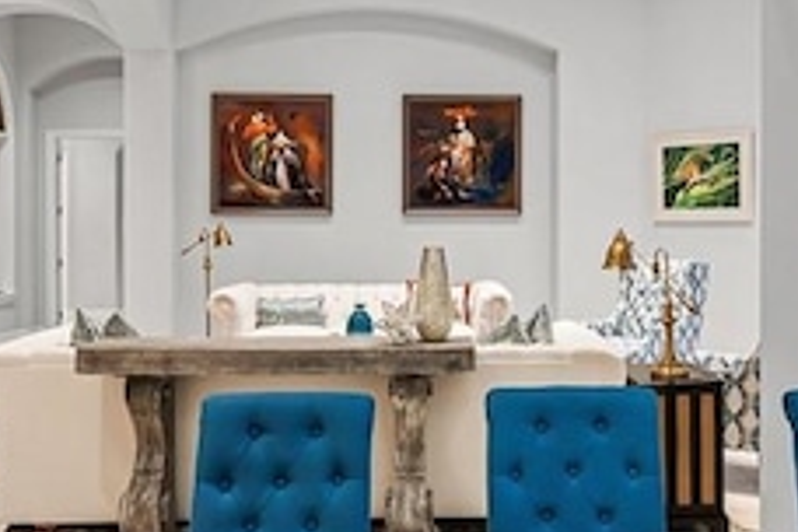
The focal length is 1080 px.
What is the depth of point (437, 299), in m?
4.340
